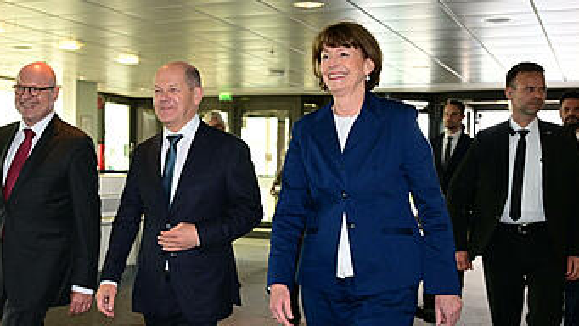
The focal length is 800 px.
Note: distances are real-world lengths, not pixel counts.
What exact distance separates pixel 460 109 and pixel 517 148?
3570 millimetres

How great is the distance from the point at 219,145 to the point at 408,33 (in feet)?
24.3

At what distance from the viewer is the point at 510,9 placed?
8.76 metres

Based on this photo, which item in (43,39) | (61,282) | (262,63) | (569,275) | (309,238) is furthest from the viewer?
(262,63)

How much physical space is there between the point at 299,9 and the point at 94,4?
7.29 feet

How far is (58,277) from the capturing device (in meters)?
3.22

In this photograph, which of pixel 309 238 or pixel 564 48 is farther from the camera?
pixel 564 48

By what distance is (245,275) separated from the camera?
35.2 ft

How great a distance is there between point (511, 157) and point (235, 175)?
1762 millimetres

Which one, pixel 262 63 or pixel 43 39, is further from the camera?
pixel 262 63

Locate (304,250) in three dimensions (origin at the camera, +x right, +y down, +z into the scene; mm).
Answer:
(49, 299, 2772)

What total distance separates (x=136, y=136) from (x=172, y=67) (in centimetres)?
1672

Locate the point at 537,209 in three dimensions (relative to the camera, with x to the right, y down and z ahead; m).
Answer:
(1.22, 0.24, 4.20)

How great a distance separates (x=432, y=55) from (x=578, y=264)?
8038mm

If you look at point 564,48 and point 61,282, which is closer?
point 61,282

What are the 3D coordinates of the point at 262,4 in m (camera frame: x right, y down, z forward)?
(-0.30, -1.67, 8.55)

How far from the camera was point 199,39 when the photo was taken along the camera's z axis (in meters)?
10.9

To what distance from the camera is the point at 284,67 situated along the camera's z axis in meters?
13.6

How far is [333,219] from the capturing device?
8.86 feet

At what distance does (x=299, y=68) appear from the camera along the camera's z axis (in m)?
14.0

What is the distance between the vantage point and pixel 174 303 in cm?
300

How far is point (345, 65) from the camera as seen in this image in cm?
279

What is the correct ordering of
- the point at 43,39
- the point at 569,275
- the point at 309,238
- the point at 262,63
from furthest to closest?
the point at 262,63 → the point at 43,39 → the point at 569,275 → the point at 309,238
